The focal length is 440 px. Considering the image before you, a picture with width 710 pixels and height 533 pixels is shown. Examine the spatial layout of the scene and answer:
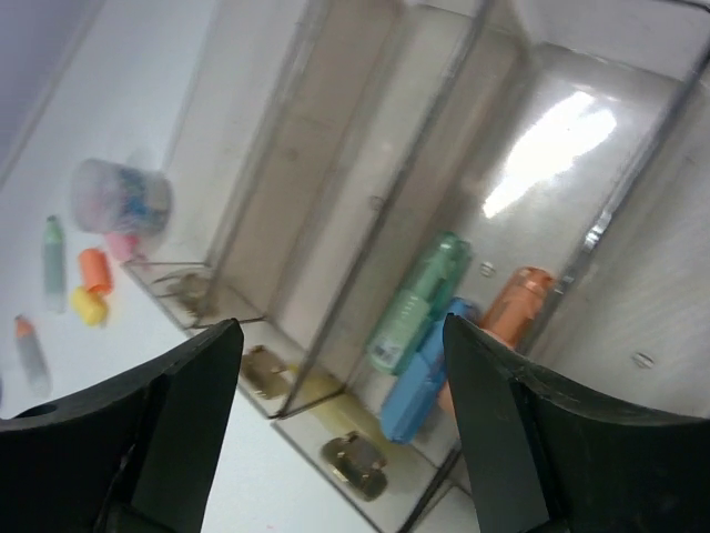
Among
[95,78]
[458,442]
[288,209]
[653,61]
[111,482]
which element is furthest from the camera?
[95,78]

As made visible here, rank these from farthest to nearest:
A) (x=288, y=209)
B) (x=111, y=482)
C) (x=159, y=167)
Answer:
(x=159, y=167) → (x=288, y=209) → (x=111, y=482)

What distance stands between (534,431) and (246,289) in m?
0.231

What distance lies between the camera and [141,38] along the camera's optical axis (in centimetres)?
39.7

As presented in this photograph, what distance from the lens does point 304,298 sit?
293 mm

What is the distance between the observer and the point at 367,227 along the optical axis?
0.268 meters

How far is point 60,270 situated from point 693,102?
543 millimetres

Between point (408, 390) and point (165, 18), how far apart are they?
0.374 meters

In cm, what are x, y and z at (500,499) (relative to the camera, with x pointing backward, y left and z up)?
(-9.2, -3.0, -4.9)

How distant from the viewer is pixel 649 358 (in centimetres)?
19.1

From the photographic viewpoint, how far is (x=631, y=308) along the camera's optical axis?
19.5cm

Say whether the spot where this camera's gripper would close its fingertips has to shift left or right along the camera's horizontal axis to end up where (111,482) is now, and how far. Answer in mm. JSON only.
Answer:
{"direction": "left", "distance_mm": 35}

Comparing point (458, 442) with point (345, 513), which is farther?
point (345, 513)

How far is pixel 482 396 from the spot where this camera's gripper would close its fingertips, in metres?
0.058

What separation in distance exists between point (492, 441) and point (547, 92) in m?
0.182

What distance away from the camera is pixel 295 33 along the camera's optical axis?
300 mm

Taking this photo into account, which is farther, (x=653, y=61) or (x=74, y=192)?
(x=74, y=192)

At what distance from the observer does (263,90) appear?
1.036 ft

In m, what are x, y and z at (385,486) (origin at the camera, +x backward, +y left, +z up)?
(-0.216, -0.014, -0.107)

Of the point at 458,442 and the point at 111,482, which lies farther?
the point at 458,442

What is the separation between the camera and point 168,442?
0.092 m

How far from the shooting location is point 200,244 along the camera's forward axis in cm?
34.8

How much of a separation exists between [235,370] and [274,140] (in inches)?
5.12

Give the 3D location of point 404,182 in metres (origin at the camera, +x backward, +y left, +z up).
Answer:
(-0.192, -0.021, 0.038)

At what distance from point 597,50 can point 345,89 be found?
0.135 m

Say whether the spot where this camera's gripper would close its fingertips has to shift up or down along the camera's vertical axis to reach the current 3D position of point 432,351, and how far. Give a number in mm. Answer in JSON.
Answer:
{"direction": "down", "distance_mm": 23}

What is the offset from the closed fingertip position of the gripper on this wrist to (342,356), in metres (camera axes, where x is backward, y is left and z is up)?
(-0.108, 0.004, -0.032)
